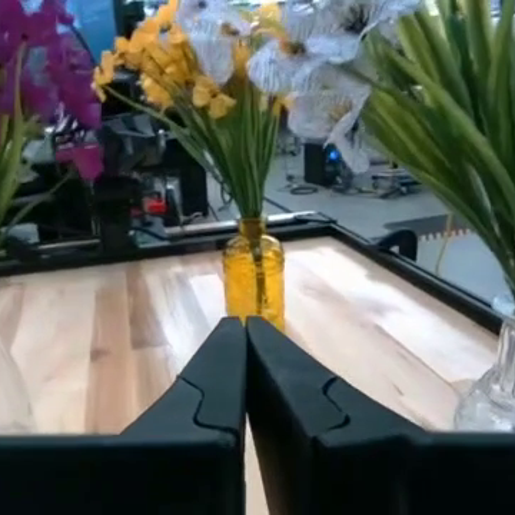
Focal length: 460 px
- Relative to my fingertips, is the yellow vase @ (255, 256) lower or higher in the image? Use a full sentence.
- The yellow vase @ (255, 256) is higher in the image.
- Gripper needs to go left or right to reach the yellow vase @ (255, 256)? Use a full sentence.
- To line up with the yellow vase @ (255, 256), the gripper must shift right.
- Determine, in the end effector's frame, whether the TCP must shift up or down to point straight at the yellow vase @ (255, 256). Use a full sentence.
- In the end effector's frame, pointing straight at the yellow vase @ (255, 256) requires the gripper to move down.
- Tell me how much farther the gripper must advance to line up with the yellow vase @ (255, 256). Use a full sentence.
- Measured along the approach axis, the fingertips are short of the yellow vase @ (255, 256) by 14.9 in.
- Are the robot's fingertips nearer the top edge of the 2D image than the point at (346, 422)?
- Yes.
